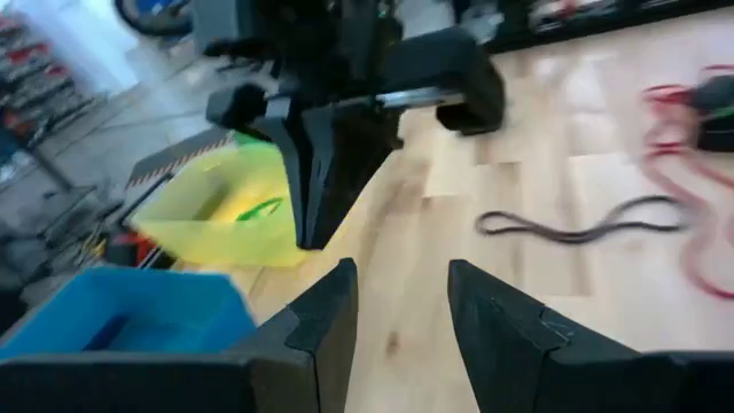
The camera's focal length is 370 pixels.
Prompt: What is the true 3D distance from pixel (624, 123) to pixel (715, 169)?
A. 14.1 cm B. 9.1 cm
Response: B

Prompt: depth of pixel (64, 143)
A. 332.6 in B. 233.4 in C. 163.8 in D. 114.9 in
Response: C

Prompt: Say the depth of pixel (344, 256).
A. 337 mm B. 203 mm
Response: A

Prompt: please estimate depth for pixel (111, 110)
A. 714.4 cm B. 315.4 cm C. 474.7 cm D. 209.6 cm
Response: C

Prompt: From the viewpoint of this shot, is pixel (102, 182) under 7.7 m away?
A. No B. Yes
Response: B

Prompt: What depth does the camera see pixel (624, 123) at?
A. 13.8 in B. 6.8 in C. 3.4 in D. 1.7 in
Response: A

